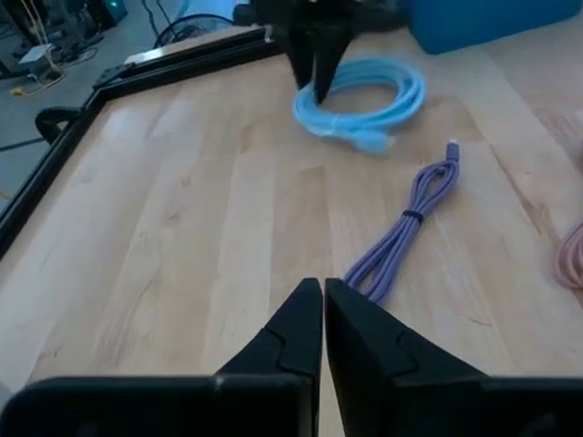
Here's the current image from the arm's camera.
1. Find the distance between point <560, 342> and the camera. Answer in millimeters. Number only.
215
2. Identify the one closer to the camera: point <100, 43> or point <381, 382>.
point <381, 382>
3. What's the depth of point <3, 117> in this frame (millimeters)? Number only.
3451
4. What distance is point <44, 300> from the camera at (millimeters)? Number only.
346
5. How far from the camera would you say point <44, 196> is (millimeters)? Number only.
477
